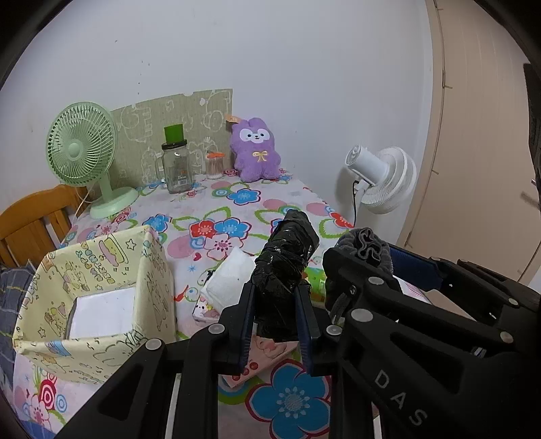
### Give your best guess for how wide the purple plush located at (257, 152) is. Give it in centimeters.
11.4 centimeters

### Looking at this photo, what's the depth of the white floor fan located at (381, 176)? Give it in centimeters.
66.7 centimeters

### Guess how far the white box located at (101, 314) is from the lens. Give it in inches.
7.8 inches

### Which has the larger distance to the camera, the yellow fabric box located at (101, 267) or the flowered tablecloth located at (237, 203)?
The flowered tablecloth

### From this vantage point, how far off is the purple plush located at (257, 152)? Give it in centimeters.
54.8 centimeters

